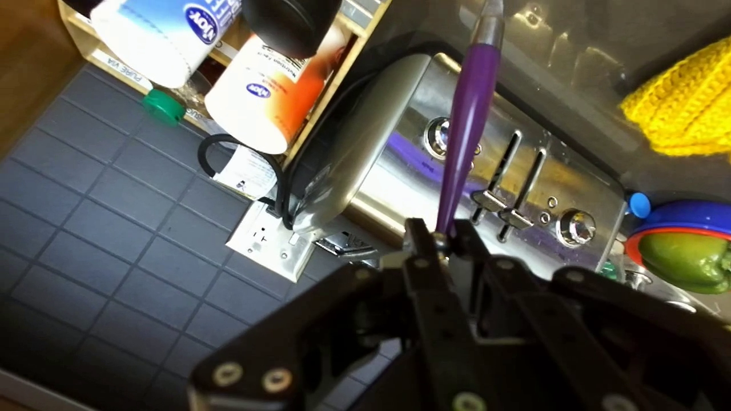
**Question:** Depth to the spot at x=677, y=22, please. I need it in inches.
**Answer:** Maybe 12.0 in.

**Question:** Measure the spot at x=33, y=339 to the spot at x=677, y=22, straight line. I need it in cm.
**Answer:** Roughly 71.9 cm in a straight line.

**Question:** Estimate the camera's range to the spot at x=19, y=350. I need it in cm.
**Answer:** That's 49.8 cm.

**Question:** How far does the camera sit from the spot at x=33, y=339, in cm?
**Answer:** The depth is 50.3 cm.

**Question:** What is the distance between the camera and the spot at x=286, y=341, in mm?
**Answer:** Around 94 mm.

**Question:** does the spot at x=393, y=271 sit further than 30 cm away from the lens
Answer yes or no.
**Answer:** no

